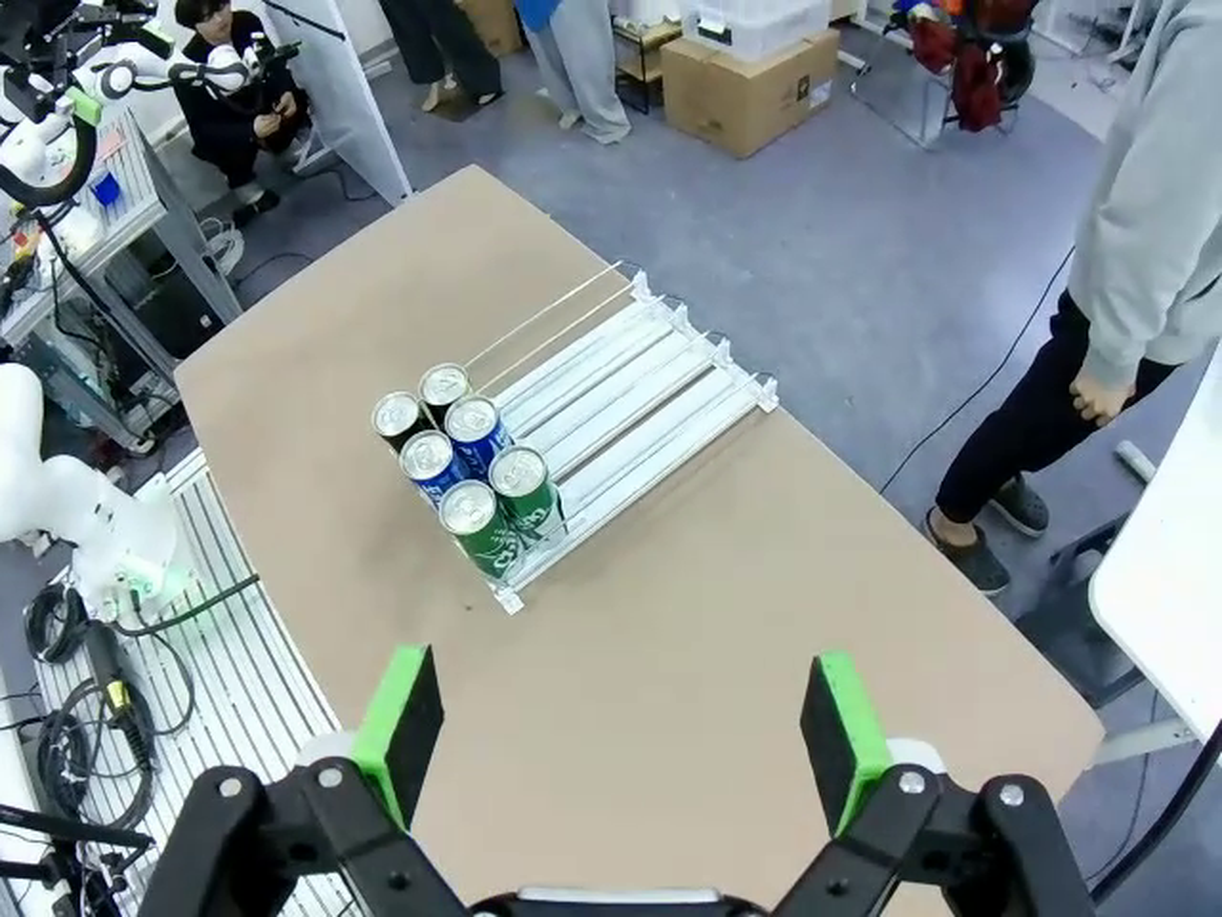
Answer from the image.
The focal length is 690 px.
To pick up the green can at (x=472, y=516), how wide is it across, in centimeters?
Just about 4.8 centimeters.
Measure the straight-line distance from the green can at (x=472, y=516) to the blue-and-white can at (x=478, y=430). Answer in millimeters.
They're about 86 millimeters apart.
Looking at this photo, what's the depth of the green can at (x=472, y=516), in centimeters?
Maybe 58.9 centimeters.
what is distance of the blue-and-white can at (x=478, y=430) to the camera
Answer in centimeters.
Maybe 62.8 centimeters.
